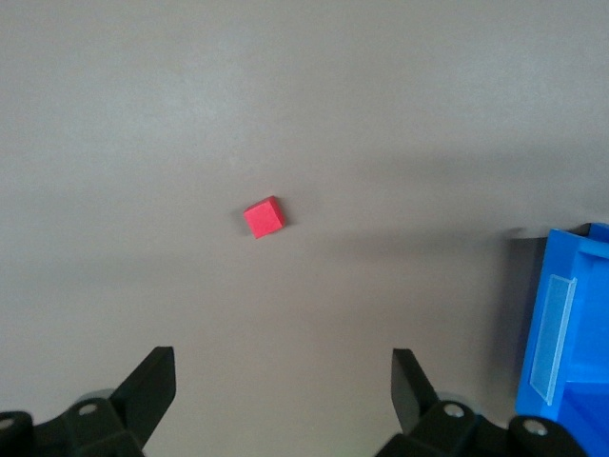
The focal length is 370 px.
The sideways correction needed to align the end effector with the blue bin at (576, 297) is 0.294 m right.
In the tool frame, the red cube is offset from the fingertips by 0.038 m left, 0.056 m up and 0.261 m forward.
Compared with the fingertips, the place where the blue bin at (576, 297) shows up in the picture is higher.
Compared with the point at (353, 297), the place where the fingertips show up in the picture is lower.
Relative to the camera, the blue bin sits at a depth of 0.386 m.
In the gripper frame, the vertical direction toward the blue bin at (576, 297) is down.
